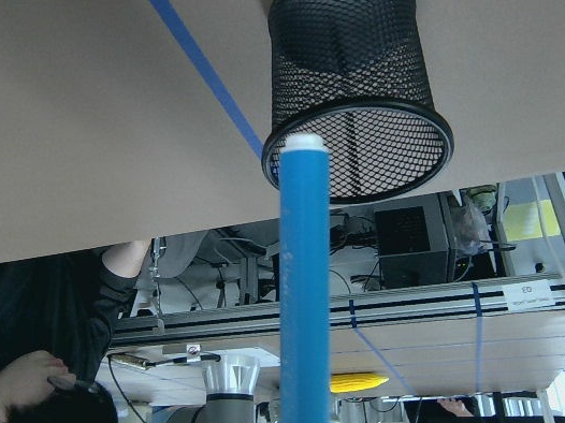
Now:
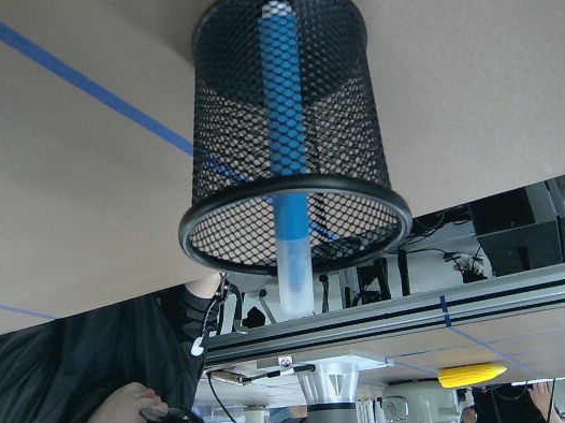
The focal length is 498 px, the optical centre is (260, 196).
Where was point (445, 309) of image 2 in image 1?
[352, 312]
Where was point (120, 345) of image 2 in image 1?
[29, 312]
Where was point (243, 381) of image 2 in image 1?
[146, 365]
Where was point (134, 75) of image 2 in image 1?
[212, 10]
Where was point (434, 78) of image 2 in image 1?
[445, 71]
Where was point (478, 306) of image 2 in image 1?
[381, 312]
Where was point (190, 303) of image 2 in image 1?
[106, 280]
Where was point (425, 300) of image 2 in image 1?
[336, 301]
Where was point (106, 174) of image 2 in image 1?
[134, 104]
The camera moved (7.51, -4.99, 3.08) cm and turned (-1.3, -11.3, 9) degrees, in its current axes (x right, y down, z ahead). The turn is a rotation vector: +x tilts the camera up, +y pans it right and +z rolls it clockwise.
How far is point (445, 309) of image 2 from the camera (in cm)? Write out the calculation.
Same point in image 1: (352, 312)
Lens distortion: small
With the camera's turn undone = (352, 312) rotated by (1.3, 11.3, -9) degrees = (475, 282)
Parallax in x = 475 - 445 = 30 px
Pixels from centre = 475 - 260 = 215 px
Depth = (focal length * move right - pixels from centre * move ahead) / parallax = (498 * 7.51 - 215 * 3.08) / 30 = (3739.98 - 662.2) / 30 = 3077.78 / 30 = 102.6 cm
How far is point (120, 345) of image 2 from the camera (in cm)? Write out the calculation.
Same point in image 1: (29, 312)
Lens distortion: small
With the camera's turn undone = (29, 312) rotated by (1.3, 11.3, -9) degrees = (158, 318)
Parallax in x = 158 - 120 = 38 px
Pixels from centre = 158 - 260 = -102 px
Depth = (focal length * move right - pixels from centre * move ahead) / parallax = (498 * 7.51 - (-102) * 3.08) / 38 = (3739.98 - (-314.16)) / 38 = 4054.14 / 38 = 106.7 cm
